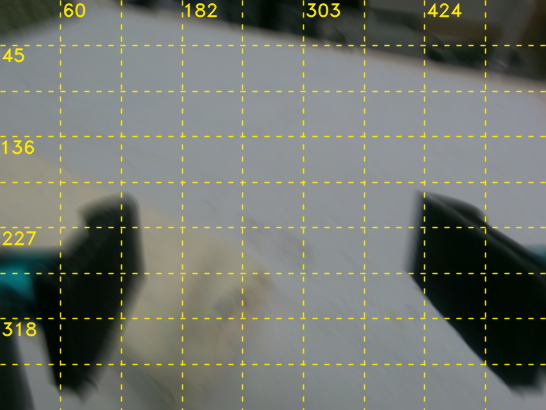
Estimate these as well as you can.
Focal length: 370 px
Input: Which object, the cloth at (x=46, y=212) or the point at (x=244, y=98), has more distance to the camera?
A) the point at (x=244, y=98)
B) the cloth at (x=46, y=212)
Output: A
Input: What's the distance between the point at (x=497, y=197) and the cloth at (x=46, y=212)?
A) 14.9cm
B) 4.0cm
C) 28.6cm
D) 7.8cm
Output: C
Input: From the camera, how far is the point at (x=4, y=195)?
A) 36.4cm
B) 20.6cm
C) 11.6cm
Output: B
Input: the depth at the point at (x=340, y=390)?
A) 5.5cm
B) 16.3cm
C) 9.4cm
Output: B
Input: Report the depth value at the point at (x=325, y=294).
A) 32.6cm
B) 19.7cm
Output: B
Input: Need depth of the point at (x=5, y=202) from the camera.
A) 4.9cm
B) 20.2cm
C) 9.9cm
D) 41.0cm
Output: B
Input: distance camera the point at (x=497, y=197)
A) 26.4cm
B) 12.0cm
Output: A
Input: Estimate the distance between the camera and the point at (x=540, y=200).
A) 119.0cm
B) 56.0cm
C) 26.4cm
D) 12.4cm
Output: C
